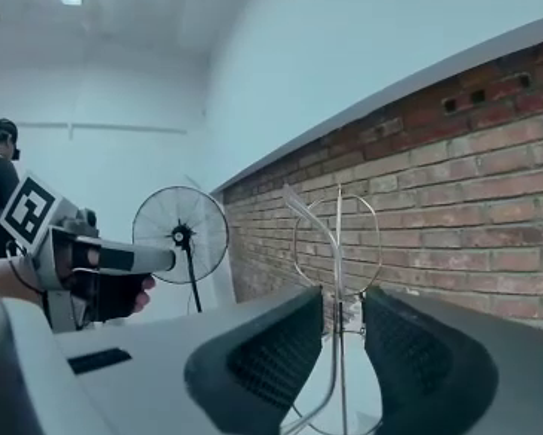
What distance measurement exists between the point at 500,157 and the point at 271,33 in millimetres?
1196

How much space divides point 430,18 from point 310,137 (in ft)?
1.940

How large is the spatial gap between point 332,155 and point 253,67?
805 millimetres

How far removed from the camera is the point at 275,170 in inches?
51.00

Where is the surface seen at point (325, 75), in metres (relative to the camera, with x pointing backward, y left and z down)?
(-0.625, -0.150, -0.460)

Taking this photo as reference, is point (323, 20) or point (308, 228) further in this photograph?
point (308, 228)

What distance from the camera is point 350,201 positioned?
776 millimetres

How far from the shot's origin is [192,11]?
169.3cm

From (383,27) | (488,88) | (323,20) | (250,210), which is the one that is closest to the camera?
(488,88)

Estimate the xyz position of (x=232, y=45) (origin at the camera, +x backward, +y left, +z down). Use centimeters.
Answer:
(-159.5, 41.3, -137.3)

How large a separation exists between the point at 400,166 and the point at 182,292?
237.3cm

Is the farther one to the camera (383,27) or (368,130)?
(368,130)

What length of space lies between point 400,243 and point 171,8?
2665 mm

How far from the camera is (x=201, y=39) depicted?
211.3 centimetres

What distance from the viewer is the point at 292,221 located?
3.851ft

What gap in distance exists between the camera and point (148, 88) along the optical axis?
85.94 inches

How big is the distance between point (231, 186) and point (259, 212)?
27.30 inches

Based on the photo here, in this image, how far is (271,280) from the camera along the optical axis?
1515mm

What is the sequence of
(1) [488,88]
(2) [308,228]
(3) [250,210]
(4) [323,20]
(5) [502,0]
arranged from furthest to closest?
(3) [250,210]
(2) [308,228]
(4) [323,20]
(1) [488,88]
(5) [502,0]

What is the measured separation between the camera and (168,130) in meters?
2.307

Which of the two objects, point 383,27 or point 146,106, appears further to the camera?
point 146,106

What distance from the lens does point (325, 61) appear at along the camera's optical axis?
61.7cm

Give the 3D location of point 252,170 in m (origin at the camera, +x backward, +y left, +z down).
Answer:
(-1.421, 0.126, -0.286)
